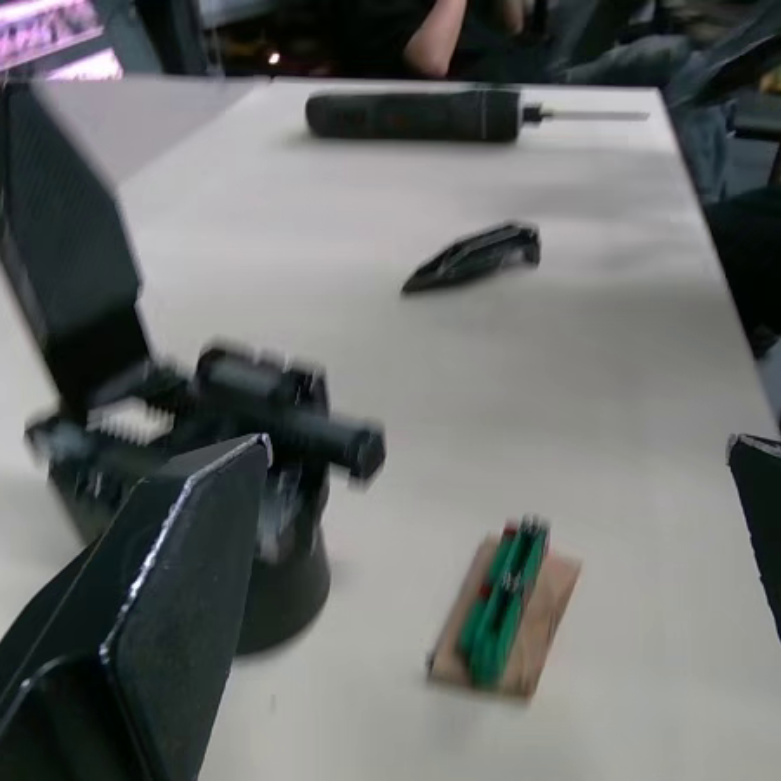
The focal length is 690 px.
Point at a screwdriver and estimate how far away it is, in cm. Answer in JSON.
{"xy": [485, 113], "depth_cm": 52.1}
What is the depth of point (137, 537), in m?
0.068
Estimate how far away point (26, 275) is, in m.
0.137
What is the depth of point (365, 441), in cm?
15.0
